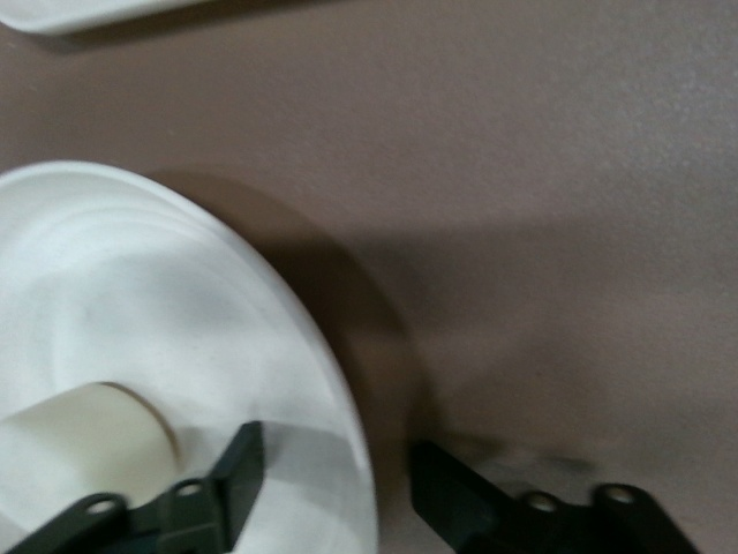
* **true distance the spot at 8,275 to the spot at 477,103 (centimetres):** 17.0
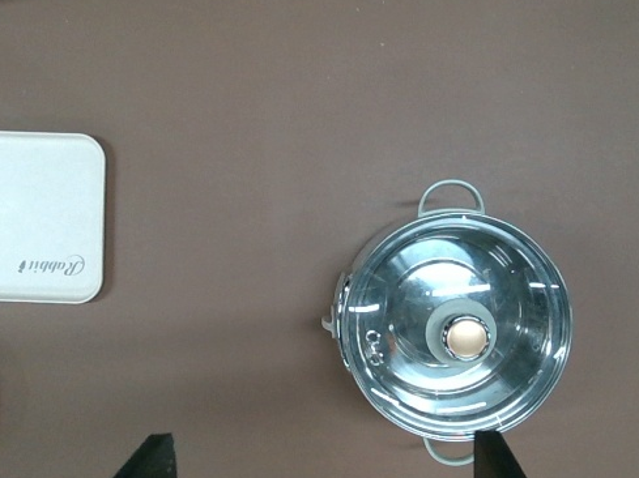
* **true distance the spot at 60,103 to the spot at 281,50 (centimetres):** 29.6
